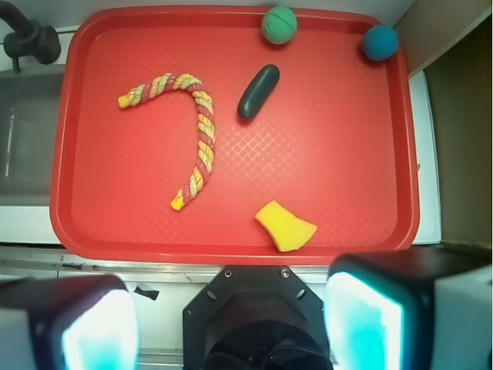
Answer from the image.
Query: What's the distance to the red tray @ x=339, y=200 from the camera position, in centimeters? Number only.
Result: 29
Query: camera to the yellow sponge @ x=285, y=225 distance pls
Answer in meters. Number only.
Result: 0.25
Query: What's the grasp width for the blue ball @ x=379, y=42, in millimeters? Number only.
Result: 41
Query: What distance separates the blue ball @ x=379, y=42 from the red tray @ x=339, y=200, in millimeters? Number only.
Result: 191
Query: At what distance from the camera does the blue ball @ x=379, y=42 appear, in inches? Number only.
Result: 11
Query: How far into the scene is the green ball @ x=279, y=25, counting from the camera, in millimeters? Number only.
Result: 279
